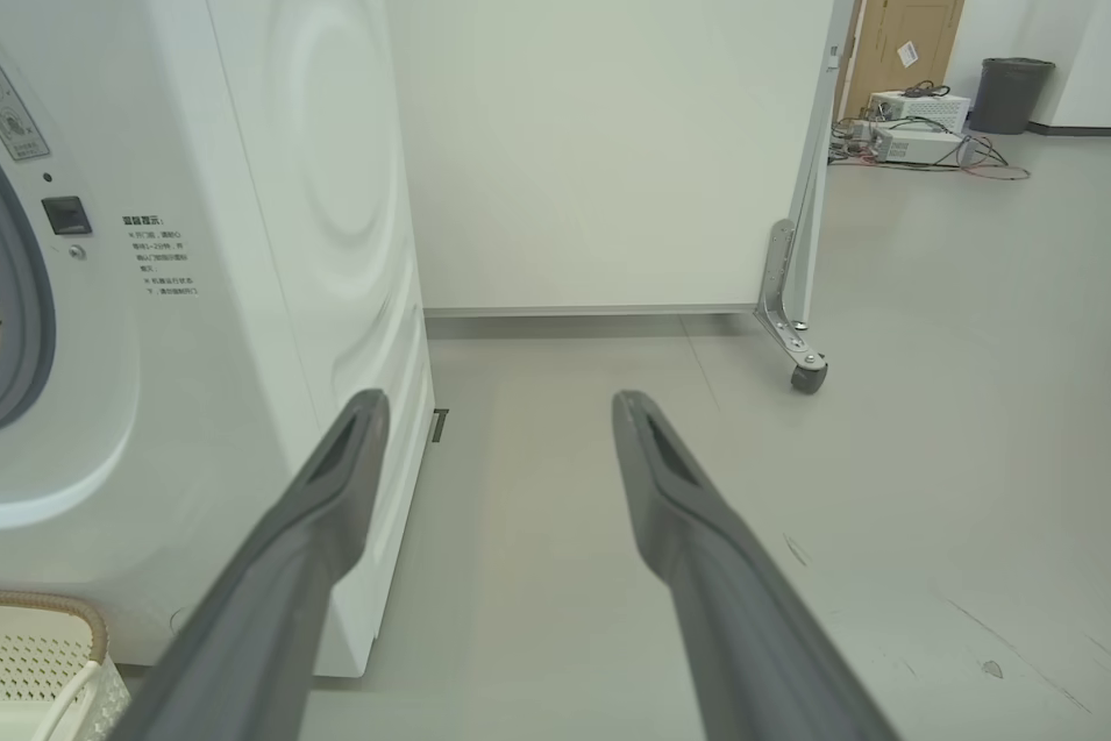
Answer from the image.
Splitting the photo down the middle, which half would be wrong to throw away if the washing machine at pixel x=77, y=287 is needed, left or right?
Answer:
left
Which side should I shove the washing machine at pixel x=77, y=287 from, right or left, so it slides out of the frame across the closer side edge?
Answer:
right
